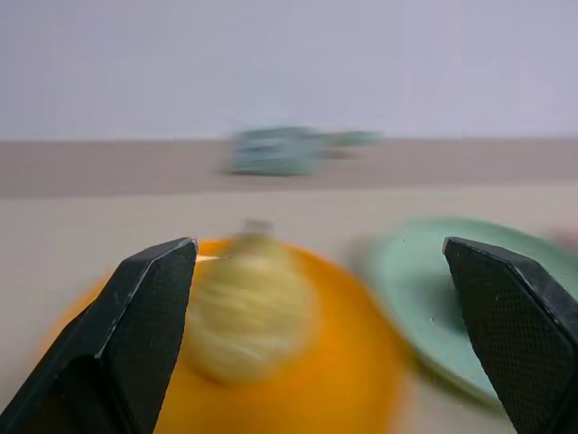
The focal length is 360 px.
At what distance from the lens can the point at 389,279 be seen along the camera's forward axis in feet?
0.903

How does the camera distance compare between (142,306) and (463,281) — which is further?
(463,281)

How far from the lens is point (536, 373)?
0.213 ft

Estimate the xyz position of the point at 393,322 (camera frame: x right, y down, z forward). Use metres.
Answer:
(0.067, 0.067, 0.229)

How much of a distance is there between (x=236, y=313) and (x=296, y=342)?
0.043 meters

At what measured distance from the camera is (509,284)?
2.82 inches

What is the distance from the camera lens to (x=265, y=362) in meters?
0.195

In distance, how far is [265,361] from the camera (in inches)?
7.68

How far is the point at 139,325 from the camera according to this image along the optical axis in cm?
6.7

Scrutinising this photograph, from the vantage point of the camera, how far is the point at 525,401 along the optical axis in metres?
0.068

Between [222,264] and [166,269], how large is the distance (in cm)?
10.4

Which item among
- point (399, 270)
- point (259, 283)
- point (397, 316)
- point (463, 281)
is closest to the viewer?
point (463, 281)

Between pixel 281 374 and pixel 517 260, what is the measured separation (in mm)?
165

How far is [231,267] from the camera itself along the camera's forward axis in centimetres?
18.1

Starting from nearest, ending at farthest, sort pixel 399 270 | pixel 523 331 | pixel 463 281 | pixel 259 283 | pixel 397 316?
pixel 523 331 < pixel 463 281 < pixel 259 283 < pixel 397 316 < pixel 399 270

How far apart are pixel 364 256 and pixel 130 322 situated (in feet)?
0.880

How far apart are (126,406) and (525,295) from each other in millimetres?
75

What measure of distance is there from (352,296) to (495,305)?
0.180 metres

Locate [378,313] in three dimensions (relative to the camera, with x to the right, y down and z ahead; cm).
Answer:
(5.9, 6.3, 23.6)

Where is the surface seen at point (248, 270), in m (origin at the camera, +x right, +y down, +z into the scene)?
(-0.020, 0.026, 0.180)

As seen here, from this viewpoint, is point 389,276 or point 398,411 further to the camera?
point 389,276

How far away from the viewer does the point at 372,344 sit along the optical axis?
22.0 cm

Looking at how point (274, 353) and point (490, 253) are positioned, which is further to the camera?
point (274, 353)
